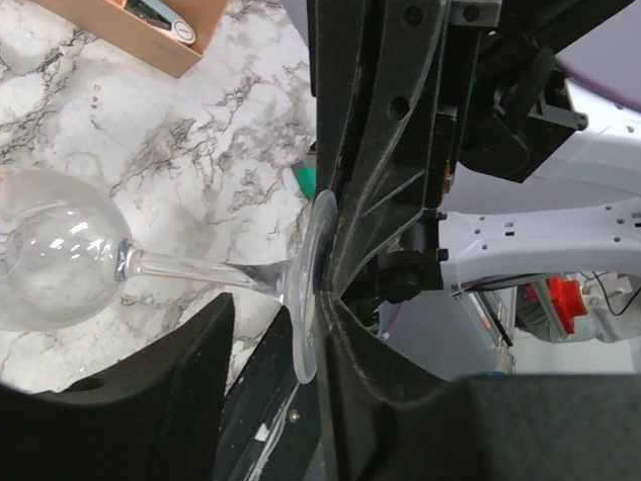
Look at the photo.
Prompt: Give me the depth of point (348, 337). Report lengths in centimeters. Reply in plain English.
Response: The depth is 10.0 cm.

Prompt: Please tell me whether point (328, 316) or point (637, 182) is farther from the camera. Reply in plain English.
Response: Point (637, 182) sits farther back.

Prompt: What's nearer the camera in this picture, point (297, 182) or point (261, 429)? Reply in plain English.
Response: Going with point (261, 429).

